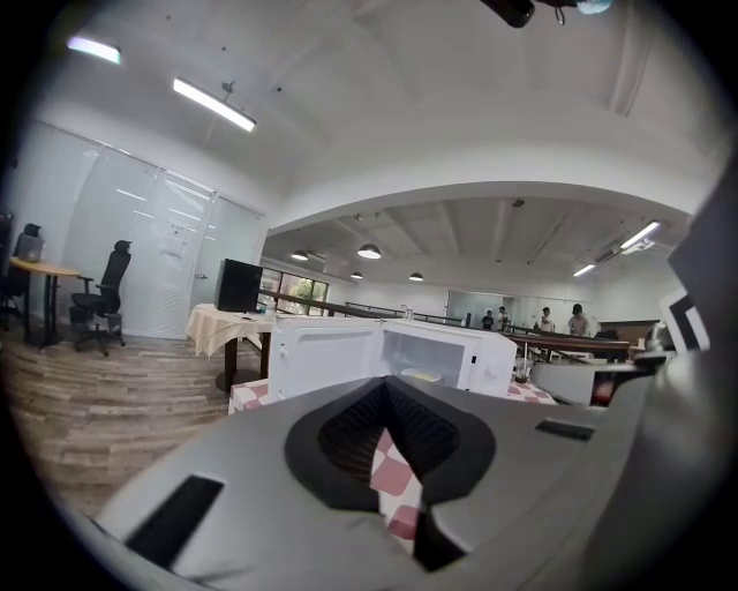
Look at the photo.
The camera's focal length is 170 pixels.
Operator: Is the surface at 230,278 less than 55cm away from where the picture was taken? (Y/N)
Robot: N
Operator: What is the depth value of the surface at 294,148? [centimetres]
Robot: Roughly 233.3cm from the viewpoint.
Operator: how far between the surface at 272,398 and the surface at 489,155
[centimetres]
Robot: Best guess: 202.0cm.
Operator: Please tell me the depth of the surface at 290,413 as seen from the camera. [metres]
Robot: I'd estimate 0.061m.
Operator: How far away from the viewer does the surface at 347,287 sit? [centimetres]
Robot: Looks like 504.2cm.
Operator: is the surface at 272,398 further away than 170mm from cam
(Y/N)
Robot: Y
